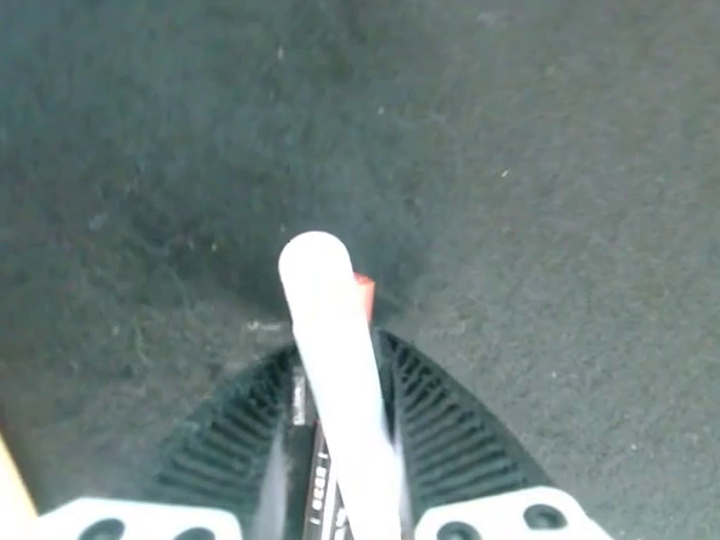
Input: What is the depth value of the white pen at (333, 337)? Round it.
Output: Approximately 12cm.
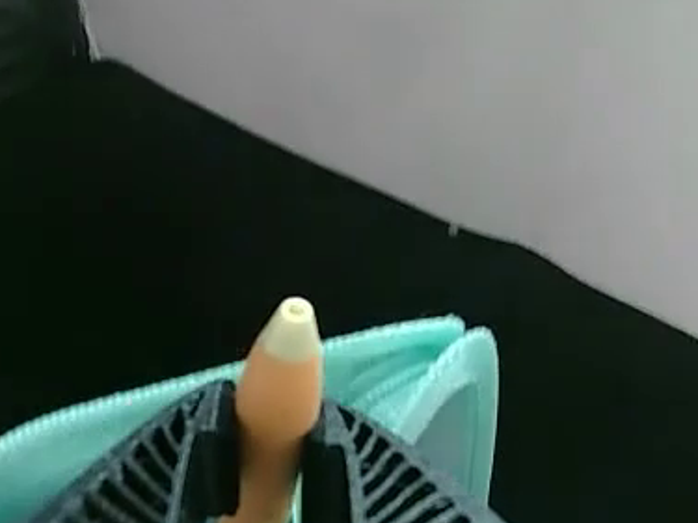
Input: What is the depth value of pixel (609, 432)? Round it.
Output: Approximately 43cm.
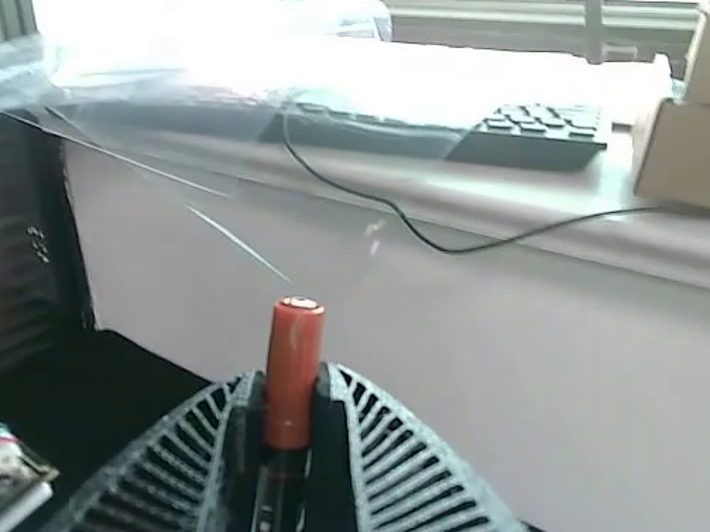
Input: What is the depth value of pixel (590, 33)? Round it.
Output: Approximately 65cm.
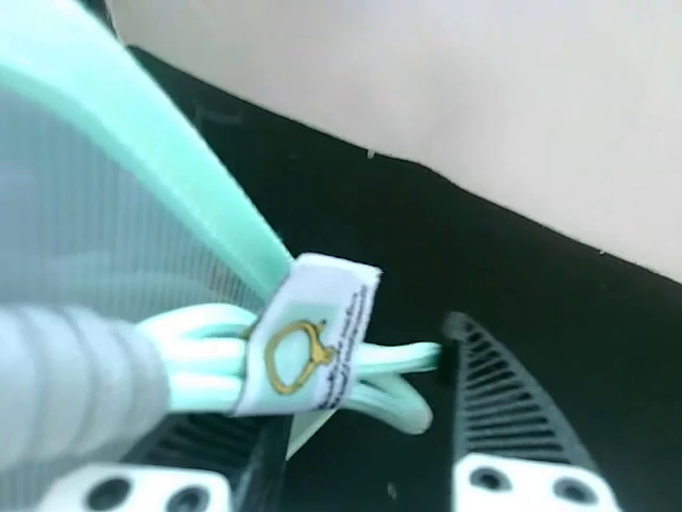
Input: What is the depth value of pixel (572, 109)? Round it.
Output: Approximately 27cm.
